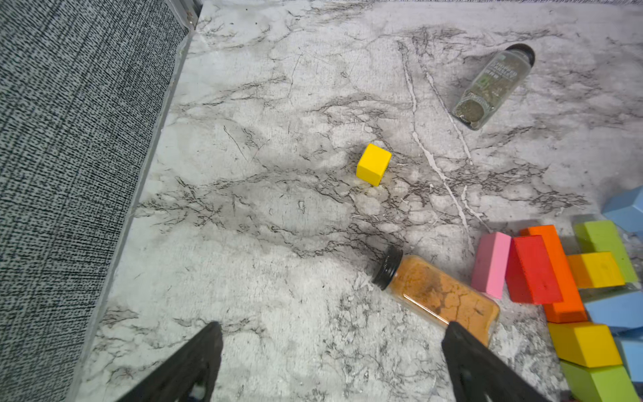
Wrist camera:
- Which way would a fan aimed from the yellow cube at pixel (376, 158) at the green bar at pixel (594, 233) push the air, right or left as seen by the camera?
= right
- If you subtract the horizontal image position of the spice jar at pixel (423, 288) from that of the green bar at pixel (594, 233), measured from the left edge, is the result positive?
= yes
